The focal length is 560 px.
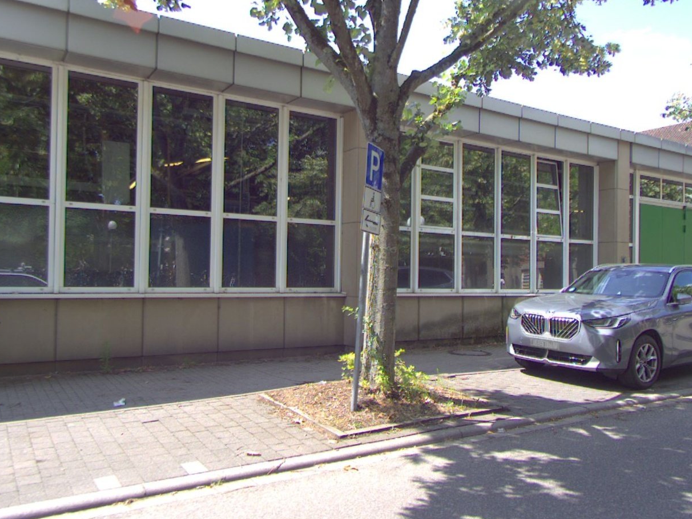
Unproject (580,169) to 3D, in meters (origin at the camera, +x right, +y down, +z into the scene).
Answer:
(5.92, -2.19, 14.85)

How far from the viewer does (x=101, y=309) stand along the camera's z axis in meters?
7.63

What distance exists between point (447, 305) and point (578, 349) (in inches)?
153

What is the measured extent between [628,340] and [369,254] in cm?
410

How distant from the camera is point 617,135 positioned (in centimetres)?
1410

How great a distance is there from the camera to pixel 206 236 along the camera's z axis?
865cm

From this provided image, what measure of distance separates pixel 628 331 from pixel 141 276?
22.2ft

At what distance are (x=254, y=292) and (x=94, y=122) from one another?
372 cm

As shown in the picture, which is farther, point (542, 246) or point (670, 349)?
point (542, 246)

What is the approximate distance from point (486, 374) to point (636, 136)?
9.33 m

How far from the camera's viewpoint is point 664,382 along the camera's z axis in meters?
8.10

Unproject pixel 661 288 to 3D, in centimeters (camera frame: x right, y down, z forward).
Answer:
(454, 41, 856)

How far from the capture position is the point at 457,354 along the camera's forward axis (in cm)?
1002

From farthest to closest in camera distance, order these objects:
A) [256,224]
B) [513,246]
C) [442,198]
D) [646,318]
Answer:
[513,246]
[442,198]
[256,224]
[646,318]

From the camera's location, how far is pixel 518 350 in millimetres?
8381

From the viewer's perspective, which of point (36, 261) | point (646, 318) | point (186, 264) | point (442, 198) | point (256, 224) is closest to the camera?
point (36, 261)

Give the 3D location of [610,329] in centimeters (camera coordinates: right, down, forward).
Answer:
(341, 87, 761)

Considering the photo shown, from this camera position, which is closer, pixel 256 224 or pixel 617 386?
pixel 617 386

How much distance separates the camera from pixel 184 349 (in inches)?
327

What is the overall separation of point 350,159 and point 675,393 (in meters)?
5.78

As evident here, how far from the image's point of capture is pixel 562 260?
45.3ft

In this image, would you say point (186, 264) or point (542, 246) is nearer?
point (186, 264)

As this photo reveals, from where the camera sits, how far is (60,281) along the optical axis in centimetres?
798
